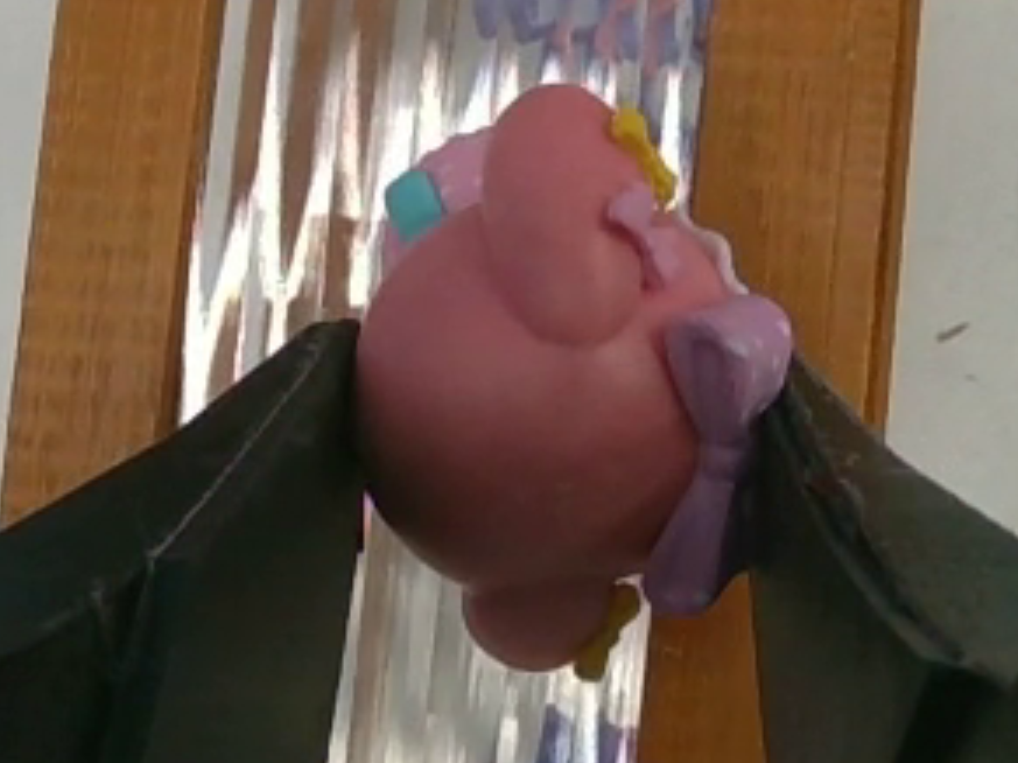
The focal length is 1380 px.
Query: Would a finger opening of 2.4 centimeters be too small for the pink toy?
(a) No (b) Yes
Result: (b)
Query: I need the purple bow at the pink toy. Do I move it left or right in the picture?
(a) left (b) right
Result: (a)
